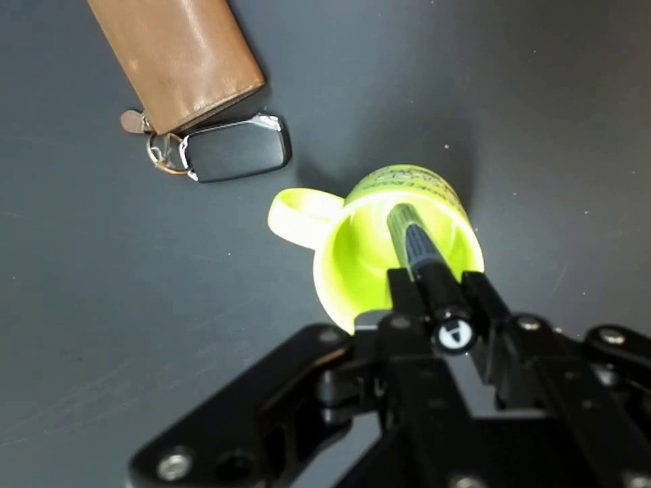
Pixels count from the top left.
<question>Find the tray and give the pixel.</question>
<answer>no tray in view</answer>
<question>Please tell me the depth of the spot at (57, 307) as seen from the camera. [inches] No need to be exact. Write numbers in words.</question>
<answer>sixteen inches</answer>
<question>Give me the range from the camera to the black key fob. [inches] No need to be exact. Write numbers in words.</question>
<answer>thirteen inches</answer>
